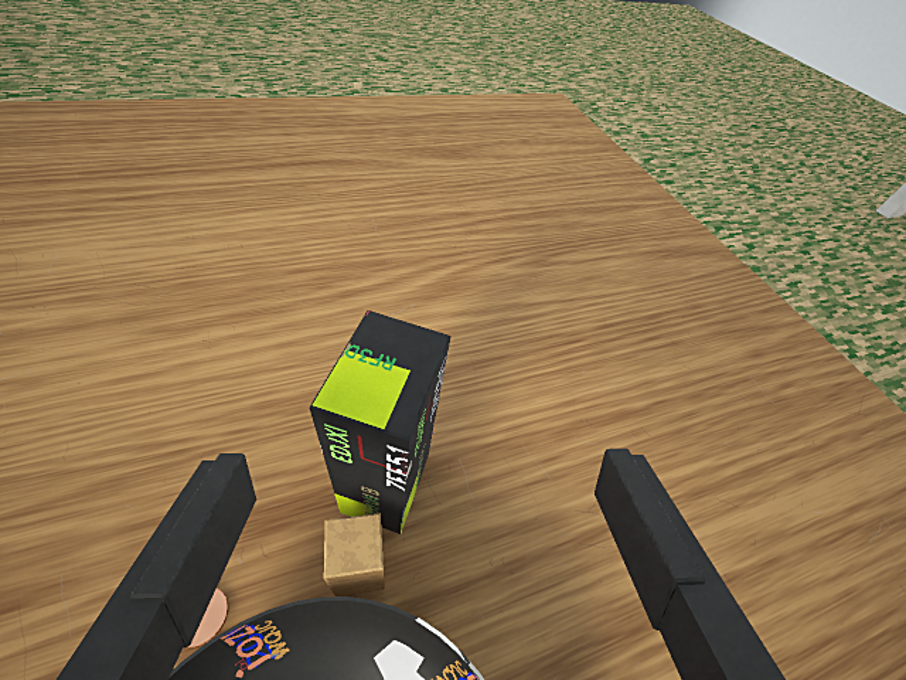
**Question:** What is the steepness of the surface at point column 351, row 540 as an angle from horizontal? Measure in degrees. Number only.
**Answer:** 0

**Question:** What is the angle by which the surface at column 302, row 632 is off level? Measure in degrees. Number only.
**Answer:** 53

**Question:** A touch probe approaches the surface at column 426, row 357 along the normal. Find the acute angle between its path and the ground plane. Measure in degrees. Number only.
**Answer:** 90

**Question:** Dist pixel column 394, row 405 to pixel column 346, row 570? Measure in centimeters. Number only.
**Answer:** 8

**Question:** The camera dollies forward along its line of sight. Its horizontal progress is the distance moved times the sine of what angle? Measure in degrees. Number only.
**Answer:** 39

